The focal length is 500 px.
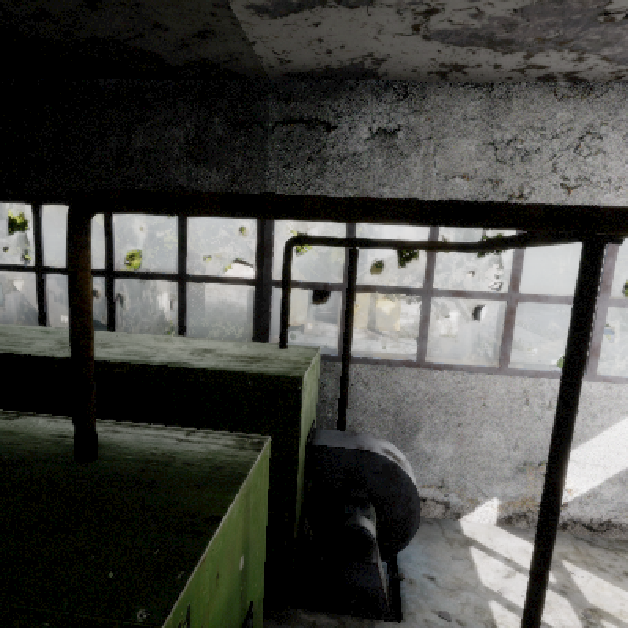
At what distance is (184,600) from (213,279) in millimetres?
7007

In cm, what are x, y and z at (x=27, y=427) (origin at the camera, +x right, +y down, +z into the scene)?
(-201, 81, 339)

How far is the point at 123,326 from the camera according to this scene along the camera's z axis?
2247 cm

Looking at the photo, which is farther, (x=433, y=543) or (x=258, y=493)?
(x=433, y=543)

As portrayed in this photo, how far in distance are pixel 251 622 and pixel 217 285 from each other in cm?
2945

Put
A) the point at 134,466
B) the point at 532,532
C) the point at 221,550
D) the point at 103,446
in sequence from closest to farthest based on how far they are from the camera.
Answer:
the point at 221,550
the point at 134,466
the point at 103,446
the point at 532,532

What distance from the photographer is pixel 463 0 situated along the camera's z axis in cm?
555

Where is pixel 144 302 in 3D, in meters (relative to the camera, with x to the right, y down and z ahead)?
(-8.37, -0.41, 24.53)

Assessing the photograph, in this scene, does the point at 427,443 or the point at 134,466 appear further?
the point at 427,443

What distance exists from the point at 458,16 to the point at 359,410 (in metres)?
5.52

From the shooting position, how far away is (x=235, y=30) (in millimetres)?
6423

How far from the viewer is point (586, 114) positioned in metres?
7.70

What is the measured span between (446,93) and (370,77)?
1.13m

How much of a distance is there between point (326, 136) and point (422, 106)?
1.47m

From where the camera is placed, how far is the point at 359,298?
30.9 meters

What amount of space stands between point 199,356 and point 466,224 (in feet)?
14.4

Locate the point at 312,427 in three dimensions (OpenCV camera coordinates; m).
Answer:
(-0.03, 1.56, 6.69)

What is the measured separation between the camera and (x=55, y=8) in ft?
19.8

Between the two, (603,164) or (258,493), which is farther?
(603,164)

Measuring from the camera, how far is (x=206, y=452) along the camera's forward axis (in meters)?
3.15

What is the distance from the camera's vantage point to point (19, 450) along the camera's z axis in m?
2.98

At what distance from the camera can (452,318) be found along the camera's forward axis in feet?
100.0

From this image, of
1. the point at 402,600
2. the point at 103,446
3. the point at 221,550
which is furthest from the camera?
the point at 402,600
